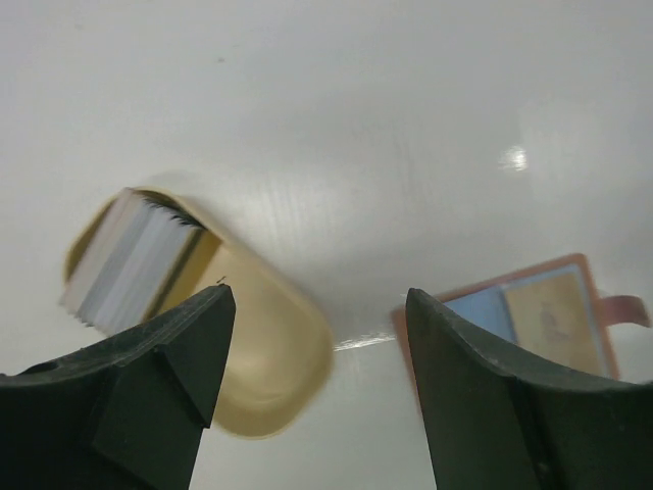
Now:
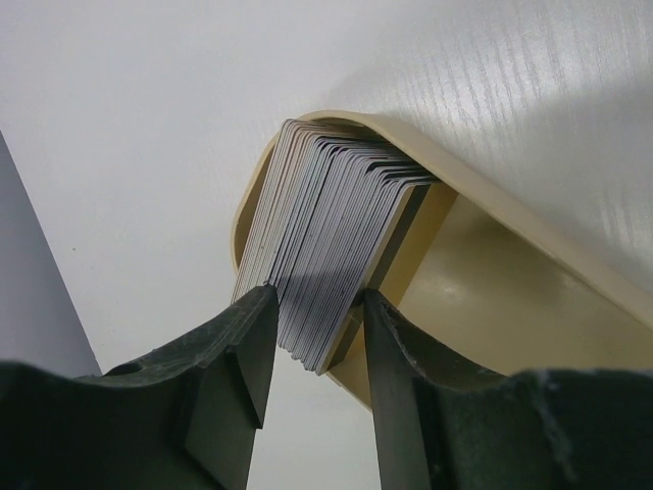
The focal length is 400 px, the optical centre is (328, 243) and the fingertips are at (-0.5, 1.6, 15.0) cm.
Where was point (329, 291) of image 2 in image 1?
[140, 288]
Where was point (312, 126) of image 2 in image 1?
[140, 192]
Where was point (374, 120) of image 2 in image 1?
[181, 198]
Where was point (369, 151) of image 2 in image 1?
[172, 210]
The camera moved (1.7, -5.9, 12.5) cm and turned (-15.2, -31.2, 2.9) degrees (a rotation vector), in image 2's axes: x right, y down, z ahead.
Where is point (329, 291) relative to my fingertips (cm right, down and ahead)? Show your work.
Match in image 1: (140, 288)
Lens distortion: small
Corrected for the turn = (140, 288) rotated by (15.2, 31.2, -2.9) degrees = (371, 183)
Parallax in y = 183 − 291 = -108 px
Pixels from centre = 183 − 243 = -60 px
Depth = (focal length × move down − pixels from centre × move ahead) ÷ parallax = (400 × (-5.9) − (-60) × 12.5) ÷ (-108) = (-2360 − (-750)) ÷ (-108) = -1610 ÷ (-108) = 14.9 cm
Right of the camera = (x − centre x) × depth ÷ focal length = (329 − 328) × 14.9 ÷ 400 = 0.0 cm
Down from the camera = (y − centre y) × depth ÷ focal length = (291 − 243) × 14.9 ÷ 400 = 1.8 cm
From the fingertips = (right, down, depth) − fingertips = (0.0, 1.8, 14.9) − (-0.5, 1.6, 15.0) = (0.5, 0.2, -0.1) cm
Between the fingers? yes
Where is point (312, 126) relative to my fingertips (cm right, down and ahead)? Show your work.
Match in image 1: (140, 192)
Lens distortion: too large to triangulate
Depth by eye ≈ 13.9 cm
Right of the camera = (x − centre x) × depth ÷ focal length = (312 − 328) × 13.9 ÷ 400 = -0.6 cm
Down from the camera = (y − centre y) × depth ÷ focal length = (126 − 243) × 13.9 ÷ 400 = -4.1 cm
From the fingertips = (right, down, depth) − fingertips = (-0.6, -4.1, 13.9) − (-0.5, 1.6, 15.0) = (-0.1, -5.7, -1.1) cm
Between the fingers? no
